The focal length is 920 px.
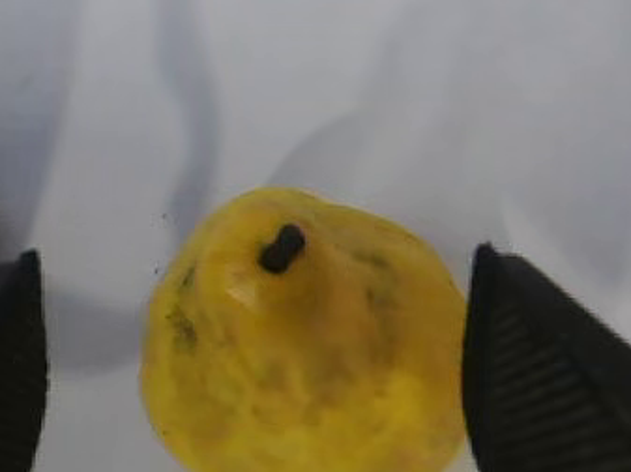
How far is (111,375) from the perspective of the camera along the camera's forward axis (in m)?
0.260

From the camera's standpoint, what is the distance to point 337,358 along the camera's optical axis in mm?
169

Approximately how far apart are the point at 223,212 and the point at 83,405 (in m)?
0.110

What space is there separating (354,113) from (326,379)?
0.361ft

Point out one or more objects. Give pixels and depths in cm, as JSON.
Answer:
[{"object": "pear", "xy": [302, 351], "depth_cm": 16.3}]

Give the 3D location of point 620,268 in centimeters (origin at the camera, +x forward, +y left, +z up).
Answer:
(22.1, -7.0, -0.7)

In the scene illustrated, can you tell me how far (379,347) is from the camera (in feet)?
0.574

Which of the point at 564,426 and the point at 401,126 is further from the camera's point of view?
the point at 401,126

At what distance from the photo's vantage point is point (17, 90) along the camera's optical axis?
1.037 feet

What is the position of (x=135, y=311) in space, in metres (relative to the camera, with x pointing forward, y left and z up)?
(0.265, 0.051, -0.022)

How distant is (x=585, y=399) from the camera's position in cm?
8.7

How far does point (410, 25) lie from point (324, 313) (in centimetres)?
13.2

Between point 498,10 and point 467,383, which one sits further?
point 498,10

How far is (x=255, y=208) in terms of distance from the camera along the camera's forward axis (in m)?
0.165

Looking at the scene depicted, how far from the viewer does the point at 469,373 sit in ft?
0.397

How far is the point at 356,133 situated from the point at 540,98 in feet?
0.166

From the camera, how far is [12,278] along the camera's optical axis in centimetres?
10.7

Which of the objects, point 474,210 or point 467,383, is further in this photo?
point 474,210
